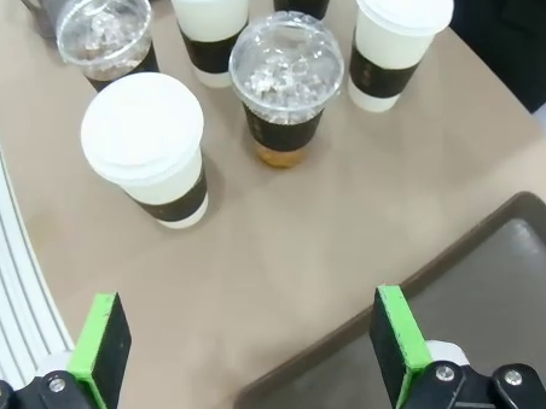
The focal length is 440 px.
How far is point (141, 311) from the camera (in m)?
0.390
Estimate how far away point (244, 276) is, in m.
0.413
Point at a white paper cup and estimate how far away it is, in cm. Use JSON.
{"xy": [144, 123], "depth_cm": 28.9}
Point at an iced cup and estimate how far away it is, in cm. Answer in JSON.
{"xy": [286, 64], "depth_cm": 31.7}
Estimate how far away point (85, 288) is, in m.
0.394
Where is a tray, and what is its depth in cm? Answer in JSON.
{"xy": [498, 296], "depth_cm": 41.2}
